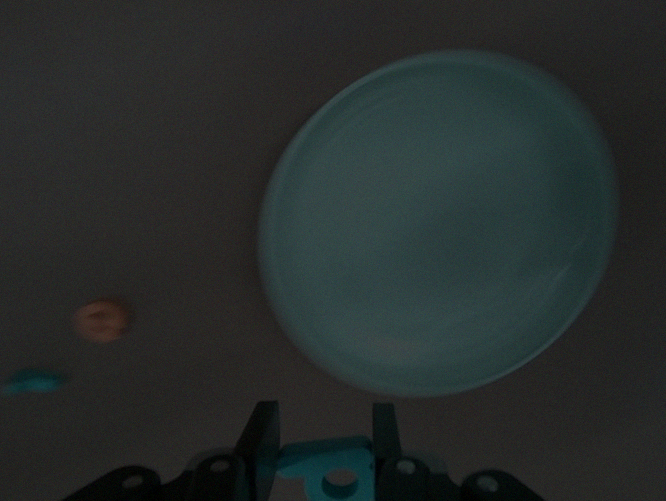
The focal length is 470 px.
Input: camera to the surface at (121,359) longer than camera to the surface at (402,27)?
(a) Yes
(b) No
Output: a
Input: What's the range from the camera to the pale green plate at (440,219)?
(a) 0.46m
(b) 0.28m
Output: b
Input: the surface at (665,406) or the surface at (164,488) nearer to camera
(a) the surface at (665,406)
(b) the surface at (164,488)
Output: b
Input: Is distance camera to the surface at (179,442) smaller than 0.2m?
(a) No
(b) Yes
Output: a
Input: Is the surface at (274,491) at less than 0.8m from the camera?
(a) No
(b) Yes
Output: b
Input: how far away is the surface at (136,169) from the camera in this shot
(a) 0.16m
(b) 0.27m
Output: b
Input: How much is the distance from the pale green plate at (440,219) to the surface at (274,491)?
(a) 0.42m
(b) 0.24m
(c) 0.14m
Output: b
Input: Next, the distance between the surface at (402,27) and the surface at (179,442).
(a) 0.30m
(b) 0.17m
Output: a
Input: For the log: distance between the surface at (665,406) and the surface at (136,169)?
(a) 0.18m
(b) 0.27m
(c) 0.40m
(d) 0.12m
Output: c
